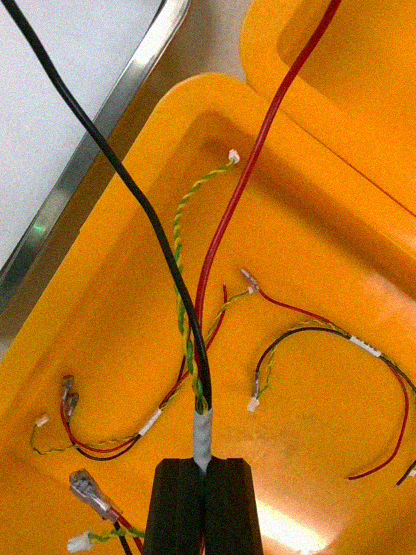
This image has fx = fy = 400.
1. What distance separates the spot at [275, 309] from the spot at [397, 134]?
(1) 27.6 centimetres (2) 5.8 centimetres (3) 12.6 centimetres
(3) 12.6 centimetres
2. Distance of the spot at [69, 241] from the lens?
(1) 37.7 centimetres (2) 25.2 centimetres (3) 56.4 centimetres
(2) 25.2 centimetres
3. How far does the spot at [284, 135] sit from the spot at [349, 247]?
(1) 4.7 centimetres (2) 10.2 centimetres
(2) 10.2 centimetres
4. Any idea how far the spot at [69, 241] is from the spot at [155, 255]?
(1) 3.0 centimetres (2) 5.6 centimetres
(2) 5.6 centimetres
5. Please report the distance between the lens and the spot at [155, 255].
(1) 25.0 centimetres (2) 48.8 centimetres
(1) 25.0 centimetres
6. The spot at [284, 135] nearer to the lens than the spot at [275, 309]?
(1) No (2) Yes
(2) Yes
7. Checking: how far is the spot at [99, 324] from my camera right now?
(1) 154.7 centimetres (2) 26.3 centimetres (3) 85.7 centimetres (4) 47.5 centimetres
(2) 26.3 centimetres
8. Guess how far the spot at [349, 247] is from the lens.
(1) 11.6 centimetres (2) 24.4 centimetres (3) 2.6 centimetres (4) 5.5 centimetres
(2) 24.4 centimetres
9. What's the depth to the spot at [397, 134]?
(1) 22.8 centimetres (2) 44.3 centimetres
(1) 22.8 centimetres
